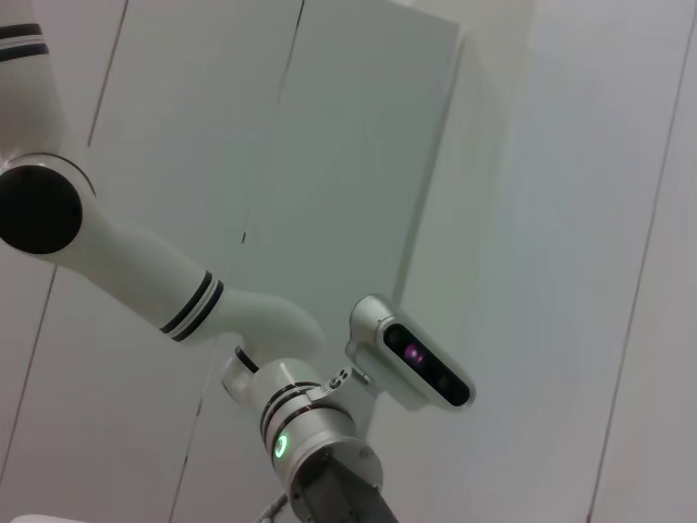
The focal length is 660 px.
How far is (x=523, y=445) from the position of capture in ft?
2.702

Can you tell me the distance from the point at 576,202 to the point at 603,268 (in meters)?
0.119

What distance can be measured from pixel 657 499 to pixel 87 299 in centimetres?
112.7

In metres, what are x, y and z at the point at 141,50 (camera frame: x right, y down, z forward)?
(-0.448, -0.446, 1.387)

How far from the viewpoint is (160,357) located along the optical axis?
137.1cm

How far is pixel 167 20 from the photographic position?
139.5cm

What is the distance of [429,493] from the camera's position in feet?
3.426

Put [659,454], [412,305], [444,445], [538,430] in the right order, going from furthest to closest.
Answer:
[412,305] → [444,445] → [538,430] → [659,454]

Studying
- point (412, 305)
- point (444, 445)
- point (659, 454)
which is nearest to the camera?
point (659, 454)

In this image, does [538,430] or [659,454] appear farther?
[538,430]

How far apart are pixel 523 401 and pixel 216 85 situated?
0.936 meters

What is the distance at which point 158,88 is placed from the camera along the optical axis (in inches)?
54.68

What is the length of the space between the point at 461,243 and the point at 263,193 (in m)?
0.474

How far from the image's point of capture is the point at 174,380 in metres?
1.373

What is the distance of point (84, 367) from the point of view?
4.445 feet

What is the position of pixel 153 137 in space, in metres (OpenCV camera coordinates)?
(-0.423, -0.265, 1.384)

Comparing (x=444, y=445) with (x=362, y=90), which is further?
(x=362, y=90)

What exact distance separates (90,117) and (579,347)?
1.086 meters

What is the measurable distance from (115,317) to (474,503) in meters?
0.829

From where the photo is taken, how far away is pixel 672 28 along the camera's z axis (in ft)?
2.420

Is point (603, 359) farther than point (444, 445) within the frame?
No

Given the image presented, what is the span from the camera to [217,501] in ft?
4.529

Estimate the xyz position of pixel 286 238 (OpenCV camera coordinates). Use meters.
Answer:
(-0.147, -0.057, 1.408)
